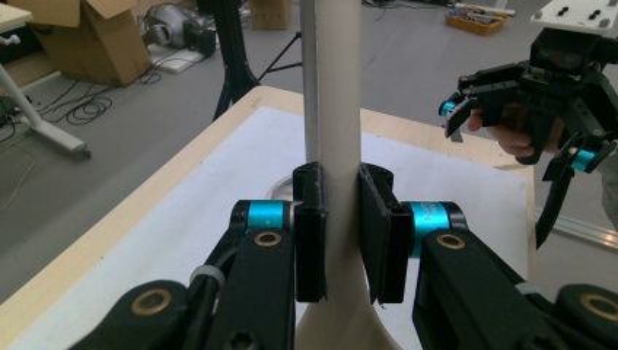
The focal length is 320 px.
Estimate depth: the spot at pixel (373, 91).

1927 millimeters.

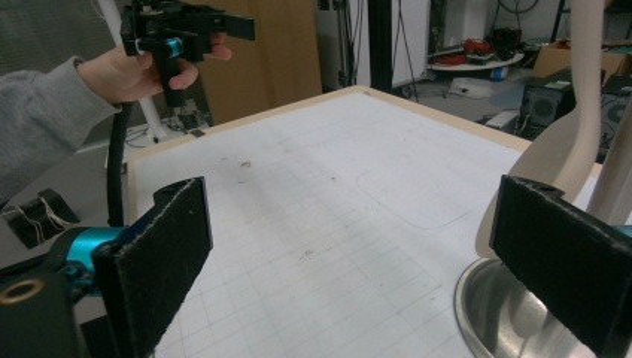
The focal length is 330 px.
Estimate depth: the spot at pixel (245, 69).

1939 millimeters.

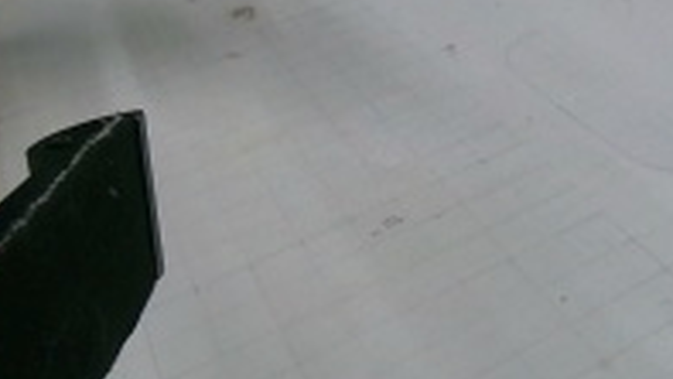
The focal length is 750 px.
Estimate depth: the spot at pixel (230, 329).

306 millimeters.

